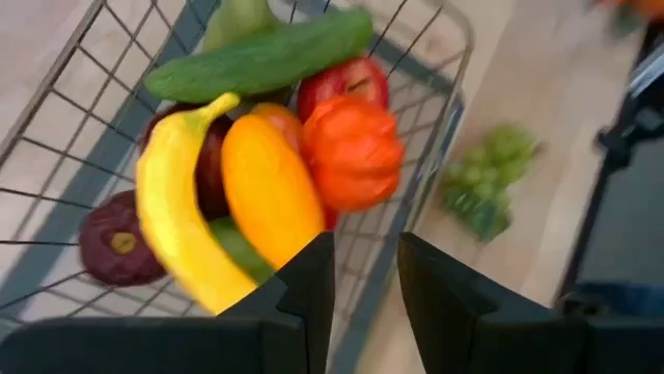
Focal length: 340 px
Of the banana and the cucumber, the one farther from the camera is the cucumber.
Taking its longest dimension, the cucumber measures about 16 centimetres.
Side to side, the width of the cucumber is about 4 centimetres.
